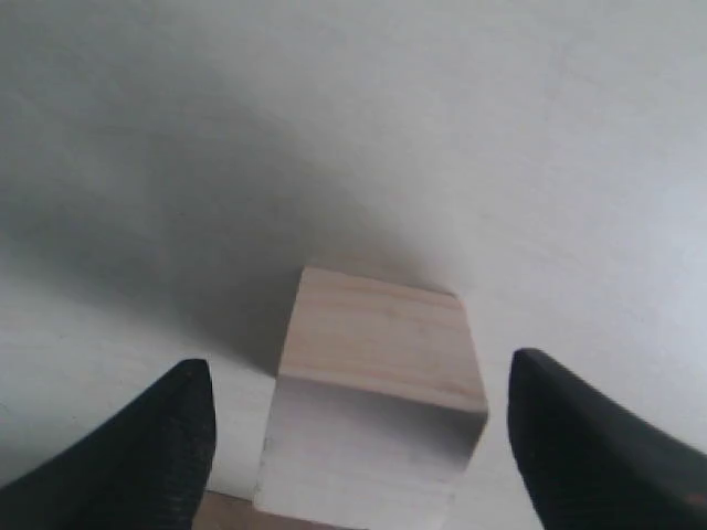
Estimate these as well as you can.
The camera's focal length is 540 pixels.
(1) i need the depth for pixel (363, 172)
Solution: Estimated at 124 mm.
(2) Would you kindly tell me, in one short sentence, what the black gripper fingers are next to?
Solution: The black fingers are on either side of a wooden block.
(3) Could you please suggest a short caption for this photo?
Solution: Wooden block between gripper fingers
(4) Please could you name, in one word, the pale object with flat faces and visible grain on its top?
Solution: Block
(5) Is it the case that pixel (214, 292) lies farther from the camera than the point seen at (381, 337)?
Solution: Yes.
